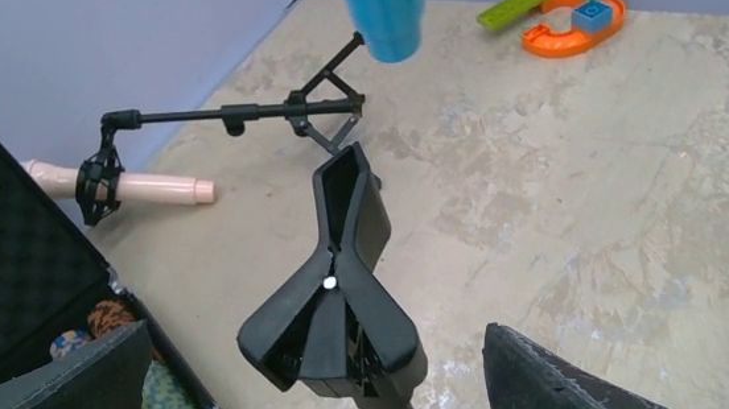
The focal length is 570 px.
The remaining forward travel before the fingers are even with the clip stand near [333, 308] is 12 mm.
